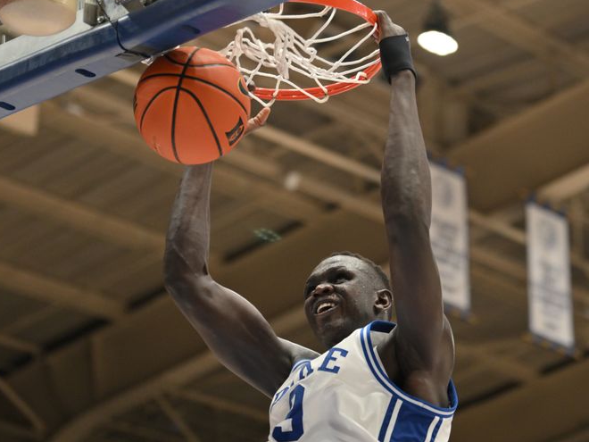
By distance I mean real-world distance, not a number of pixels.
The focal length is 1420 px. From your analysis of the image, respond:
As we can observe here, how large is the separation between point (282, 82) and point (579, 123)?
8980 mm

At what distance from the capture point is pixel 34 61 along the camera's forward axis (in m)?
4.79

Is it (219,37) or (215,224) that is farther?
(215,224)

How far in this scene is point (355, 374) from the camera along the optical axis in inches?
163

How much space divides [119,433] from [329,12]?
15.2m

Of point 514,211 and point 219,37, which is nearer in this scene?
point 219,37

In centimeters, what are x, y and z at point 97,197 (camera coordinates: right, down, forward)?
(-218, -26, 1571)

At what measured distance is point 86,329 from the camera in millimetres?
18284

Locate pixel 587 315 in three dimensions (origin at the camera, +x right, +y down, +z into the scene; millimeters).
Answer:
(3834, 1237, 18544)

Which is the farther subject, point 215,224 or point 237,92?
point 215,224

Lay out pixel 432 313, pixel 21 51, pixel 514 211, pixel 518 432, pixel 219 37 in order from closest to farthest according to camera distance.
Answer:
pixel 432 313
pixel 21 51
pixel 219 37
pixel 514 211
pixel 518 432

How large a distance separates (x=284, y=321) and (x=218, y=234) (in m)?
1.63

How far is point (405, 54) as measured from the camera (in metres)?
4.46

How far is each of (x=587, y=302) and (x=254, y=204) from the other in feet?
15.6

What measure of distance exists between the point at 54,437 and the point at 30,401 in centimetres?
77

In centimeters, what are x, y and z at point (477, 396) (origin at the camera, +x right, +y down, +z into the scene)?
(269, 258, 2093)

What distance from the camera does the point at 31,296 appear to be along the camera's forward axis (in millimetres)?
17533

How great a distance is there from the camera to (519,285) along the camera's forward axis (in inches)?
705

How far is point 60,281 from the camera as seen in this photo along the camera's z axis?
17097 millimetres

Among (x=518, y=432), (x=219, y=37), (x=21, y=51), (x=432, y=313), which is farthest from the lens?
(x=518, y=432)

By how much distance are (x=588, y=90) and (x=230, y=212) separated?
4362 mm

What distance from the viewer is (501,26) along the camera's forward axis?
14.4 meters

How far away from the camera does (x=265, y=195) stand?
15.9 metres
